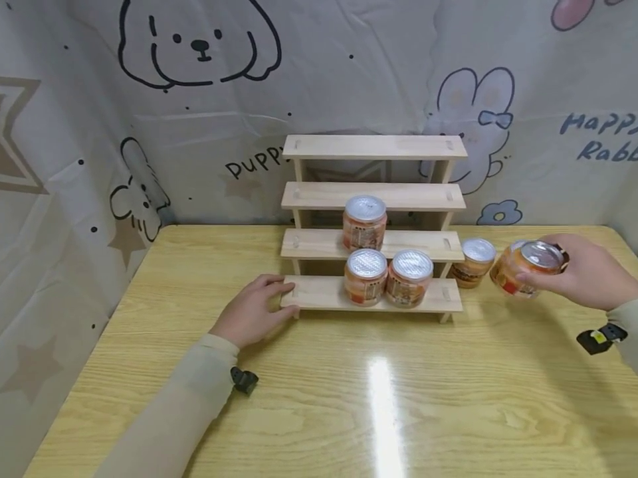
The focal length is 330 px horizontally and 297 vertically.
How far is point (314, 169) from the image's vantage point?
631 mm

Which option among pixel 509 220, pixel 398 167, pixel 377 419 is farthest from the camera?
pixel 509 220

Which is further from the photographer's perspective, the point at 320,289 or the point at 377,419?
the point at 320,289

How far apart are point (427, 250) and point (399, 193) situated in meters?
0.12

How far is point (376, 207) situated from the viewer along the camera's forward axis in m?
0.47

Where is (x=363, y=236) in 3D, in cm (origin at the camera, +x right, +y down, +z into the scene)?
(6.5, -0.4, 47.4)

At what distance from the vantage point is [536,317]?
1.794 ft

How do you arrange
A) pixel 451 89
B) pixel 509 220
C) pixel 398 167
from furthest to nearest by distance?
1. pixel 509 220
2. pixel 398 167
3. pixel 451 89

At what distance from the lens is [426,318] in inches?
21.56

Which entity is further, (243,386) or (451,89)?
(451,89)

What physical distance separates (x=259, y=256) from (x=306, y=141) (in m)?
0.28

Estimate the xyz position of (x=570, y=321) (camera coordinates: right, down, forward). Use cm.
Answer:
(42.8, 15.6, 53.6)

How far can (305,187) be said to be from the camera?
0.56 meters

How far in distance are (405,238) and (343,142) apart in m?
0.21

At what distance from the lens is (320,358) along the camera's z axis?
1.717 feet

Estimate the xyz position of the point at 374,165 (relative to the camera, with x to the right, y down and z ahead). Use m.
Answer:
(0.105, -0.155, 0.615)

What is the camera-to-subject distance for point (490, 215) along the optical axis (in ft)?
2.29

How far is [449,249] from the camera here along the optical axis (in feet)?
1.71

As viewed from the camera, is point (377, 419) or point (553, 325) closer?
point (377, 419)

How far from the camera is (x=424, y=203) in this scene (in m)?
0.52

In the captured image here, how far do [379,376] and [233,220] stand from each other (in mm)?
482

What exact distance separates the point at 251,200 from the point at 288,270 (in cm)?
19.7

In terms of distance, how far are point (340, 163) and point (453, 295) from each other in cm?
33.1
